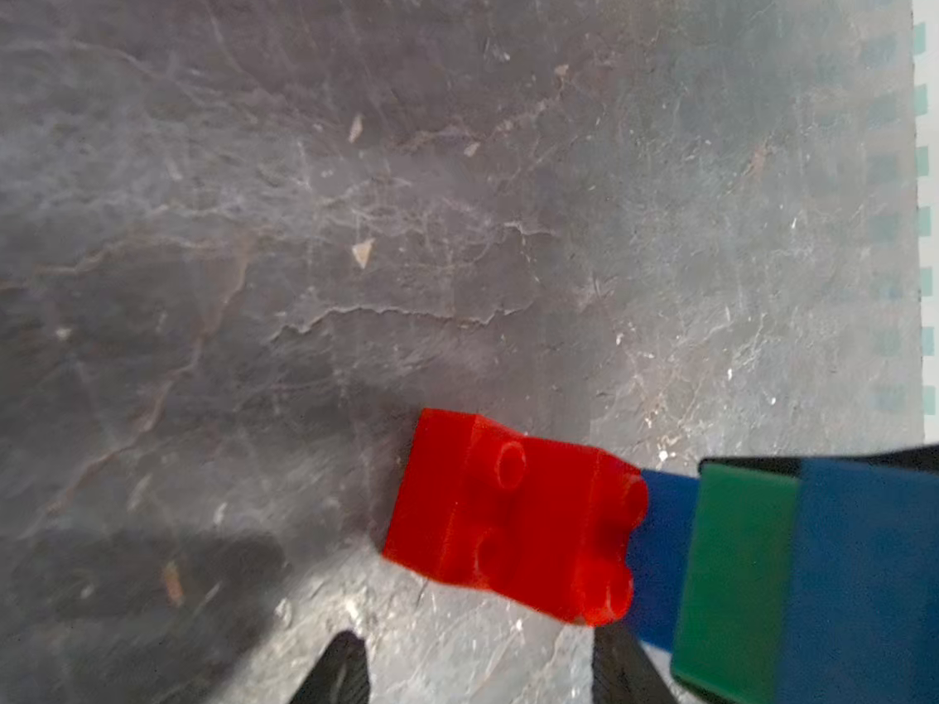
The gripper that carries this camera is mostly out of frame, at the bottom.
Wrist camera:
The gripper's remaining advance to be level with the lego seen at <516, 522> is 2.7 centimetres.
